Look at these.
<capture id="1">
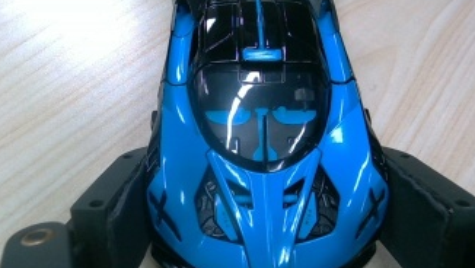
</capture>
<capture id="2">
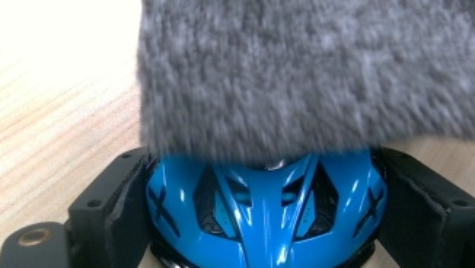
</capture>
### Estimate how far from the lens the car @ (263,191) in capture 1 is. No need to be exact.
0.08 meters

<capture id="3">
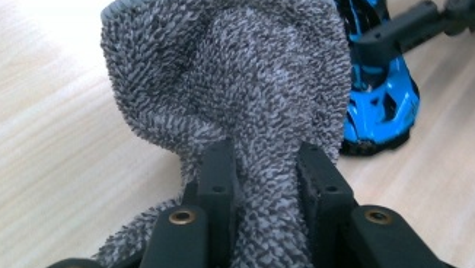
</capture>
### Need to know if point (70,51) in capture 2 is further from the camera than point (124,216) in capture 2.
yep

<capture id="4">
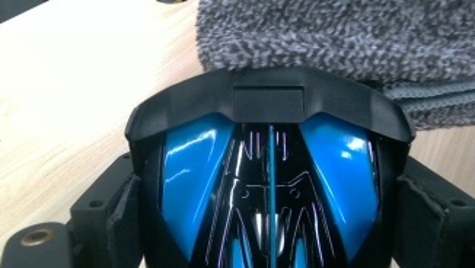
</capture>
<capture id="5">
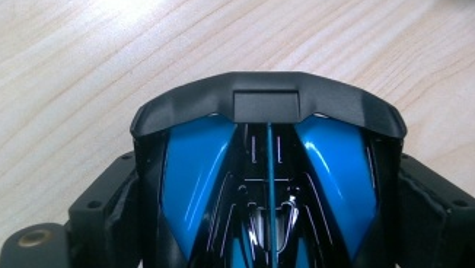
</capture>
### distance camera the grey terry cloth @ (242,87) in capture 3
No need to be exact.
0.09 meters

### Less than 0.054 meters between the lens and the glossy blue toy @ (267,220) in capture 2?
nope

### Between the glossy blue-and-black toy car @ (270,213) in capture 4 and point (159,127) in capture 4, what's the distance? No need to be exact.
0.03 meters

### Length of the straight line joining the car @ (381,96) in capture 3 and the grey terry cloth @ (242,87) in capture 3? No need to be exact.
0.13 meters

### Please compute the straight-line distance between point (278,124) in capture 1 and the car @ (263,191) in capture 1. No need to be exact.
0.02 meters

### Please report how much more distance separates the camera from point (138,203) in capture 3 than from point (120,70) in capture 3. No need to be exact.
0.07 meters

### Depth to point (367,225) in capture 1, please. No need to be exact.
0.08 meters

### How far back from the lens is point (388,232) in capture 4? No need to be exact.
0.08 meters

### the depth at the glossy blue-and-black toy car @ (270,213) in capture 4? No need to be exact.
0.07 meters

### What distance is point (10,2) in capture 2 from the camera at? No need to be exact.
0.16 meters

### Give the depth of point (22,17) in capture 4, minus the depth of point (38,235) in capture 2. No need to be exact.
0.26 meters

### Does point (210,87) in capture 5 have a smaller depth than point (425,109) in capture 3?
yep

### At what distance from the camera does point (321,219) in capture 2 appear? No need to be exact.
0.07 meters

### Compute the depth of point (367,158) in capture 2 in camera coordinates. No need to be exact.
0.08 meters

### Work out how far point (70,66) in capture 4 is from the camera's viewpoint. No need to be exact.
0.28 meters

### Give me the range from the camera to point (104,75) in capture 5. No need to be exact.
0.13 meters

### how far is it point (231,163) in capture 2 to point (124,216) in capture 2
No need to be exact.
0.03 meters

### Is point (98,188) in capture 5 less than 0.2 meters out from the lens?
yep

